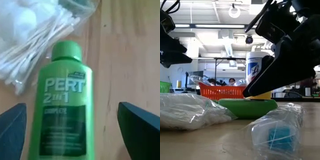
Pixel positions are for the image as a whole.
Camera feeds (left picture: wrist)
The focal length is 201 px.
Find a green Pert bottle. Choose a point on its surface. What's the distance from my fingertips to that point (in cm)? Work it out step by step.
Where the fingertips would meet: pixel (76, 108), depth ≈ 10.9 cm
Green Pert bottle: pixel (62, 112), depth ≈ 11.6 cm
Forward = object depth - fingertip depth = 11.6 - 10.9 = 0.7 cm
Right of the fingertips ≈ -0.7 cm
Down from the fingertips ≈ 0.4 cm
Distance = √(forward² + right² + down²) = √(0.7² + (-0.7)² + 0.4²) = 1.1 cm
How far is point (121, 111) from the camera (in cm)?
10.2
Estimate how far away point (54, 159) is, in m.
0.103
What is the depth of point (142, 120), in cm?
8.1
